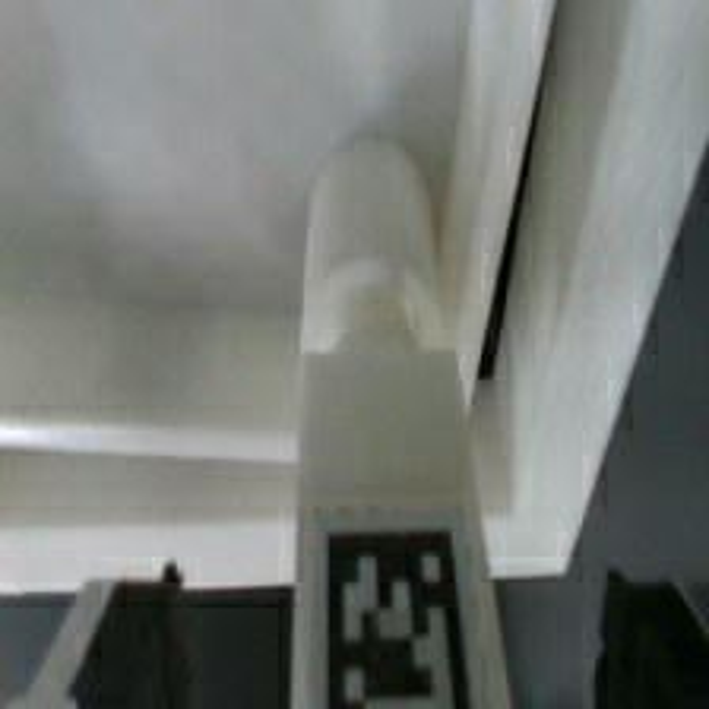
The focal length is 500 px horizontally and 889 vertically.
the point at (197, 302) observed depth: 14.6 centimeters
est. distance the point at (587, 144) to the point at (650, 549): 15.5 centimeters
d(the point at (454, 280), the point at (11, 425)): 11.6 centimeters
farther from camera (the point at (454, 280) vs the point at (587, 144)): the point at (454, 280)
camera range to the point at (242, 280): 14.3 centimeters
distance from camera to the point at (650, 549): 21.4 centimeters
